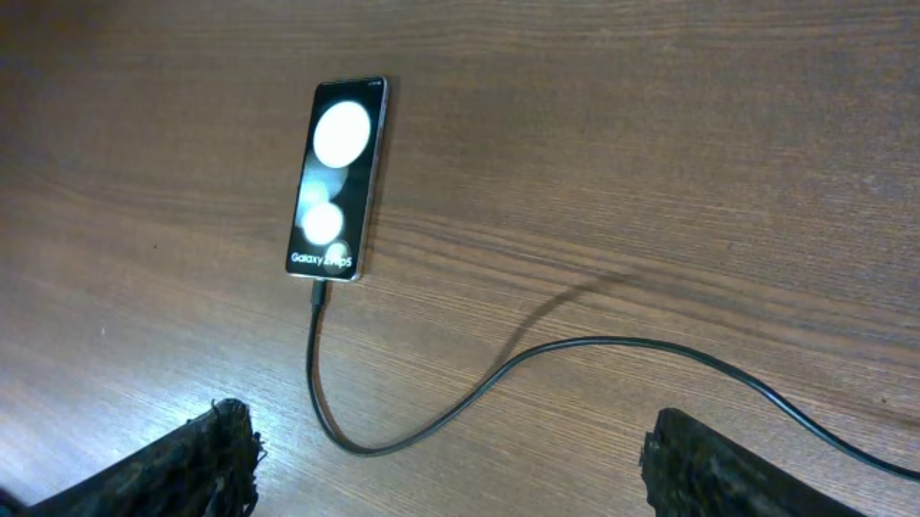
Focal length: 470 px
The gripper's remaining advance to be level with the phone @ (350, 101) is 33.0 cm.
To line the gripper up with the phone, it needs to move 9.0 cm left.
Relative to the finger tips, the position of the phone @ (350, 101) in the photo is higher.
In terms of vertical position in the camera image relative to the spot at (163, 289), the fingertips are further down.
